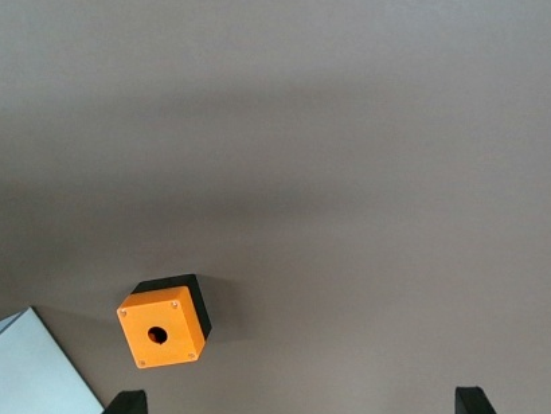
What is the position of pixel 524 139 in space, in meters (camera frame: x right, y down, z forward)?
(0.259, -0.071, 0.515)

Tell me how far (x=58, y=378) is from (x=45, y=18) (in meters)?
0.41

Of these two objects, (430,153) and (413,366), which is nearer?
(430,153)

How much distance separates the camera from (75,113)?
1.899 feet

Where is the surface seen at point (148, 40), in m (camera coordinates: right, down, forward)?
(-0.127, -0.168, 0.541)

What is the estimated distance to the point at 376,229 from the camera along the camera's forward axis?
22.49 inches

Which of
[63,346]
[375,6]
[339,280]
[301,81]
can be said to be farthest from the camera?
[63,346]

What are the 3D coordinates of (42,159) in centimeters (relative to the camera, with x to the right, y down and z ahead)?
(-25.4, -5.2, 60.1)

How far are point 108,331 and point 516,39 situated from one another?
571 millimetres

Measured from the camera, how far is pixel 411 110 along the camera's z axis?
1.717ft

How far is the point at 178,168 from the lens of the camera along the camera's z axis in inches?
22.91

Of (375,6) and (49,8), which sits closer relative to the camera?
(375,6)

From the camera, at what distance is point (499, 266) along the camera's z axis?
564 mm

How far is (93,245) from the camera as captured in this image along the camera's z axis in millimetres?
627

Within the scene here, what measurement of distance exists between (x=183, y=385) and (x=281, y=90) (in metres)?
0.39

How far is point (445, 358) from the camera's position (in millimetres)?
613

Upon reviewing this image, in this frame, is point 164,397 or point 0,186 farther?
point 164,397

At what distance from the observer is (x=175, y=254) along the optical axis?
2.023 feet

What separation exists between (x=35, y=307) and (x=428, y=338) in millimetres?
477

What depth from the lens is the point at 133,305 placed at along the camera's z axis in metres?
0.58

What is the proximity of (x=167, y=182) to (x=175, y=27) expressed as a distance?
0.535 feet

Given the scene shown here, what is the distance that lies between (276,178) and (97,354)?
0.33 m

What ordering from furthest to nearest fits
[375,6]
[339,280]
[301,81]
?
[339,280]
[301,81]
[375,6]
